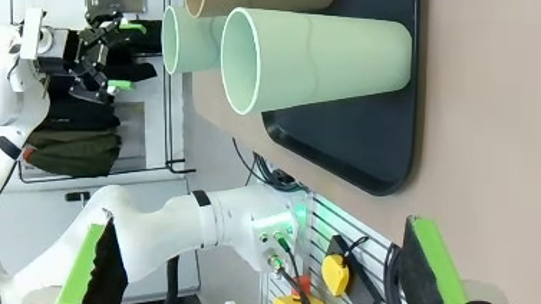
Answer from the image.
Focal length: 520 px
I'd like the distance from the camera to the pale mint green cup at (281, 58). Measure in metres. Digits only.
0.391
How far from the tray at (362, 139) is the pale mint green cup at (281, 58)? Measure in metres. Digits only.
0.195
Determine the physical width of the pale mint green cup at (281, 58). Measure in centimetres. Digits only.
7.2
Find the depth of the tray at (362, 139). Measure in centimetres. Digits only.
54.2
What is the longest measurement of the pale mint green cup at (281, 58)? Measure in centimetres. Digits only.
16.9
